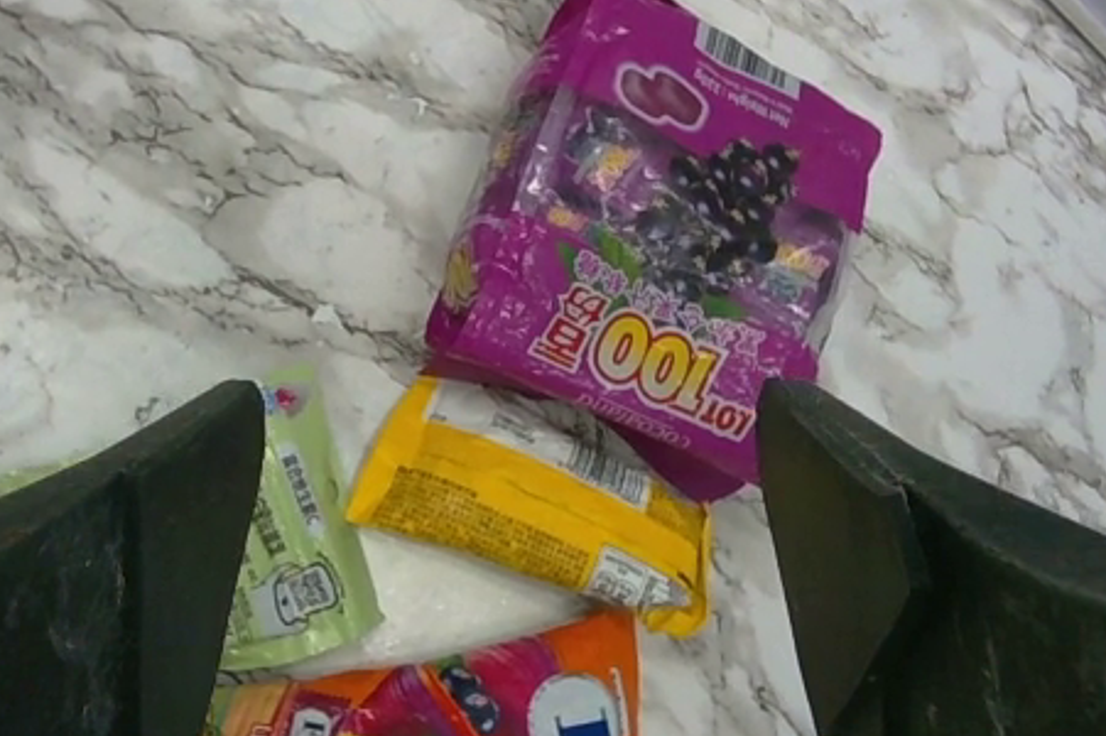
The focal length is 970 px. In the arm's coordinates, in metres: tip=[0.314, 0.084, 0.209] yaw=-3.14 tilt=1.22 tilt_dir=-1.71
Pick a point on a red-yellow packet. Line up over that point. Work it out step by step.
Red-yellow packet: pixel (469, 474)
Spot straight below the gripper: (316, 497)
Error right in the picture ≈ 0.048 m
Error up in the picture ≈ 0.008 m
Picture right, in the arm's axes = (cos(yaw), sin(yaw)) = (cos(-3.14), sin(-3.14)) = (-1.000, -0.002)
Picture up, in the arm's axes = (-sin(yaw), cos(yaw)) = (0.002, -1.000)
Move = error right × picture right + error up × picture up = 0.048 × (-1.000, -0.002) + 0.008 × (0.002, -1.000) = (-0.048, -0.008) m
Goal = tip + move = (0.314, 0.084) + (-0.048, -0.008) = (0.266, 0.076) m
Distance to move = √((-0.048)² + (-0.008)²) = 0.049 m
Already lined up (within 0.02 m)? 0.049 ≥ 0.02, so no
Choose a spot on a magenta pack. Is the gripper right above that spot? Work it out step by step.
Magenta pack: pixel (665, 212)
Spot straight below the gripper: (316, 497)
Error right in the picture ≈ 0.104 m
Error up in the picture ≈ 0.094 m
Picture right, in the arm's axes = (cos(yaw), sin(yaw)) = (cos(-3.14), sin(-3.14)) = (-1.000, -0.002)
Picture up, in the arm's axes = (-sin(yaw), cos(yaw)) = (0.002, -1.000)
Move = error right × picture right + error up × picture up = 0.104 × (-1.000, -0.002) + 0.094 × (0.002, -1.000) = (-0.104, -0.094) m
Goal = tip + move = (0.314, 0.084) + (-0.104, -0.094) = (0.210, -0.010) m
Distance to move = √((-0.104)² + (-0.094)²) = 0.140 m
Lined up (within 0.02 m)? 0.140 ≥ 0.02, so no
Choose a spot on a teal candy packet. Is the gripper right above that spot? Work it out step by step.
Teal candy packet: pixel (307, 592)
Spot straight below the gripper: (316, 497)
Error right in the picture ≈ 0.000 m
Error up in the picture ≈ -0.029 m
Picture right, in the arm's axes = (cos(yaw), sin(yaw)) = (cos(-3.14), sin(-3.14)) = (-1.000, -0.002)
Picture up, in the arm's axes = (-sin(yaw), cos(yaw)) = (0.002, -1.000)
Move = error right × picture right + error up × picture up = 0.000 × (-1.000, -0.002) + (-0.029) × (0.002, -1.000) = (0.000, 0.029) m
Goal = tip + move = (0.314, 0.084) + (0.000, 0.029) = (0.314, 0.113) m
Distance to move = √(0.000² + 0.029²) = 0.029 m
Lined up (within 0.02 m)? 0.029 ≥ 0.02, so no
